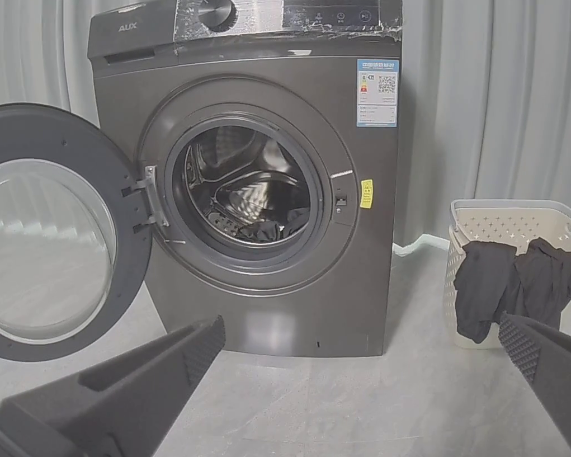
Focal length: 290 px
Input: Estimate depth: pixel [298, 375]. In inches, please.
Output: 29 inches
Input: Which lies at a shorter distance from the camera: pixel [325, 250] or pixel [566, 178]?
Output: pixel [325, 250]
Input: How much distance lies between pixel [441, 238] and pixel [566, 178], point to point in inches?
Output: 26 inches
